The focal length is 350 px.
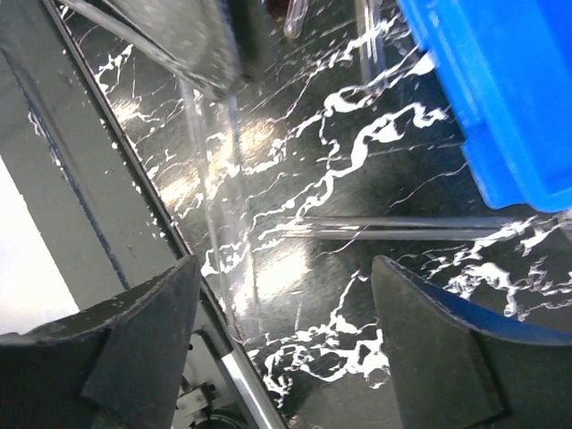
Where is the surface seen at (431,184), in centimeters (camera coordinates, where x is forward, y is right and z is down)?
(27.6, 11.2, -2.7)

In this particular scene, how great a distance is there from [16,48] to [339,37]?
1.086ft

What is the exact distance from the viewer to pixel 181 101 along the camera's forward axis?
32.1 cm

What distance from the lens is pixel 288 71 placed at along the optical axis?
0.984ft

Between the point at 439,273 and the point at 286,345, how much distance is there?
14.0 centimetres

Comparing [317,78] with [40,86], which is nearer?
[317,78]

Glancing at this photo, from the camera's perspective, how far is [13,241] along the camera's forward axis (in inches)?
14.09

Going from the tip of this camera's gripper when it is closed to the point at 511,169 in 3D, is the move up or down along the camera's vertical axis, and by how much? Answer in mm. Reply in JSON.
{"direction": "up", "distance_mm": 46}

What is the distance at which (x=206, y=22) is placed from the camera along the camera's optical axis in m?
0.094

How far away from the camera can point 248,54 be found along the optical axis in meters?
0.115

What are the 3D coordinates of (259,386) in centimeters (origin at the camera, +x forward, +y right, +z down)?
(30.6, -2.6, 14.8)

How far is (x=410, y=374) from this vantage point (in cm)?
10.3

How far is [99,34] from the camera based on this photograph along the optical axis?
13.38 inches

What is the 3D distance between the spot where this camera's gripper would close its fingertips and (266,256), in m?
0.157

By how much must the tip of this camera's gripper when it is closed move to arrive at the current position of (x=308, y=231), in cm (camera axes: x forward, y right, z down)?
(14.7, 1.8, -0.9)

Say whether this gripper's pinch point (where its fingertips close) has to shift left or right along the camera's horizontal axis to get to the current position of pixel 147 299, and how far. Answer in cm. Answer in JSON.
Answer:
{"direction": "left", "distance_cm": 3.7}

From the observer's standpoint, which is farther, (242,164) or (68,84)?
(68,84)

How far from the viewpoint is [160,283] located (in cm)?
10.9

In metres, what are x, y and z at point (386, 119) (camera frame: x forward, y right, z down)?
(0.283, 0.079, -0.080)

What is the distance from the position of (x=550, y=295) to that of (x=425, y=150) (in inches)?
5.58

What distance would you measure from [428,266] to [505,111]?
13.1 cm

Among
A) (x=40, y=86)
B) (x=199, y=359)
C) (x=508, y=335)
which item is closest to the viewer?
(x=508, y=335)

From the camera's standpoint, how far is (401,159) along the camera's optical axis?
280 millimetres

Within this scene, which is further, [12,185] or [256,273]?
[12,185]

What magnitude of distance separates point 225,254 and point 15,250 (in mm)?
231

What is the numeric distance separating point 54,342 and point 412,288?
0.088m

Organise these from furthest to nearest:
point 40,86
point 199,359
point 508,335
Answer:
1. point 40,86
2. point 199,359
3. point 508,335
